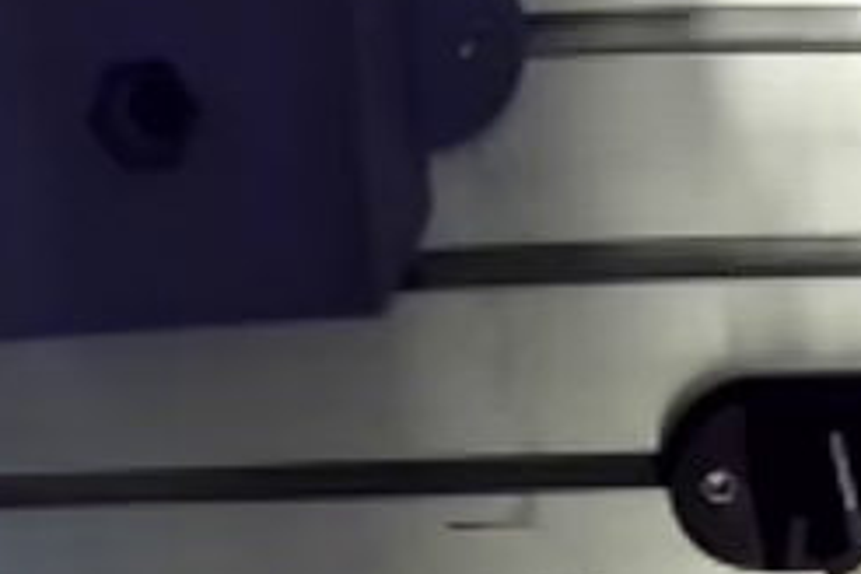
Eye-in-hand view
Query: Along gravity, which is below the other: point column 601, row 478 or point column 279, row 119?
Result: Point column 601, row 478.
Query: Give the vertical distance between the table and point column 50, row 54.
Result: Roughly 7.0 cm.
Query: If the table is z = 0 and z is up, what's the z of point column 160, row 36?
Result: Roughly 7.0 cm.
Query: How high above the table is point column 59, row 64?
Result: Roughly 7.0 cm.
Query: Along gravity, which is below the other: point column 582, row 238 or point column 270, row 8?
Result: Point column 582, row 238.
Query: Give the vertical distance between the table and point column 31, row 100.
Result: Roughly 7.0 cm.
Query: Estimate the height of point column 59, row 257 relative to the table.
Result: Roughly 7.0 cm.
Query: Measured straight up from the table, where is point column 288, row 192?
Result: Roughly 7.0 cm.
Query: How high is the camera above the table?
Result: Roughly 27.8 cm.
